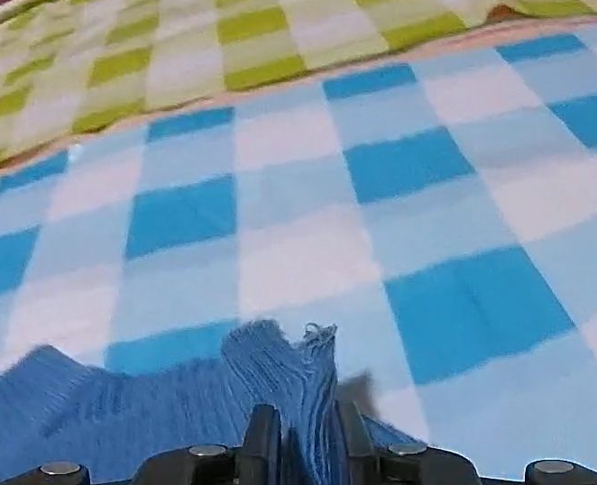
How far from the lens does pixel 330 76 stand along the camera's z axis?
16.34 inches

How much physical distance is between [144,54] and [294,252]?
32.4cm

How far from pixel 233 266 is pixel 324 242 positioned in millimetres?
39

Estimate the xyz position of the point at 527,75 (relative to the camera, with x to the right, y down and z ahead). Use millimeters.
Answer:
(131, -96, 363)

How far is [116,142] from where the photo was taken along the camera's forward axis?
0.409 meters

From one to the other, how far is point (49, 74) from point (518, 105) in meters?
0.414

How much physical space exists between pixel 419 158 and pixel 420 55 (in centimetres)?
12.6

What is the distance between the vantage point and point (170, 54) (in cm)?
51.1

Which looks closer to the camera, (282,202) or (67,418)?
(67,418)

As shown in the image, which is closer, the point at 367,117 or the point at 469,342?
the point at 469,342

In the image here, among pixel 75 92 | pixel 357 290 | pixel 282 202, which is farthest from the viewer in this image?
pixel 75 92

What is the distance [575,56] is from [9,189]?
1.184ft

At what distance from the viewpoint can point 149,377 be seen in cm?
22.3

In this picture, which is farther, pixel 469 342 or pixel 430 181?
pixel 430 181

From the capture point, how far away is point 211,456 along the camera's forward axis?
0.095m

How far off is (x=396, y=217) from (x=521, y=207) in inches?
2.08

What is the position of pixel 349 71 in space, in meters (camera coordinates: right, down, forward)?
(0.032, -0.108, 0.415)

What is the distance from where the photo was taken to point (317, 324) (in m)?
0.241

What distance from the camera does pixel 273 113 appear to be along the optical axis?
39.2cm

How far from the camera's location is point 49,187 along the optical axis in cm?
38.6

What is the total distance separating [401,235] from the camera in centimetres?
27.1

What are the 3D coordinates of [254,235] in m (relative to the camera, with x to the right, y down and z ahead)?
(-0.019, -0.003, 0.296)

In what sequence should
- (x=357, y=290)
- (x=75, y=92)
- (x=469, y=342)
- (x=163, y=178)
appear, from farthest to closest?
(x=75, y=92)
(x=163, y=178)
(x=357, y=290)
(x=469, y=342)
